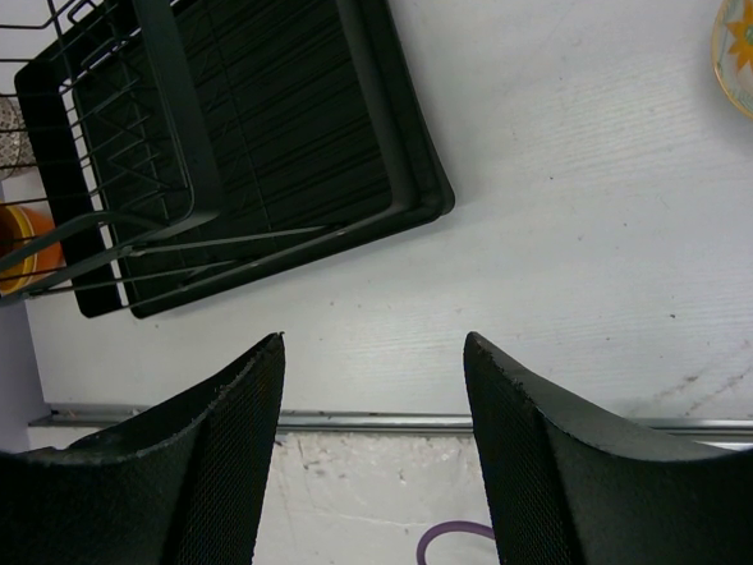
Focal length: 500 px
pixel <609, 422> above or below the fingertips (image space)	Below
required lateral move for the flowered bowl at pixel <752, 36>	Right
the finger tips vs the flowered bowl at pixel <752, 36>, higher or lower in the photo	Lower
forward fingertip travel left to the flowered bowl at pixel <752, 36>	237 millimeters
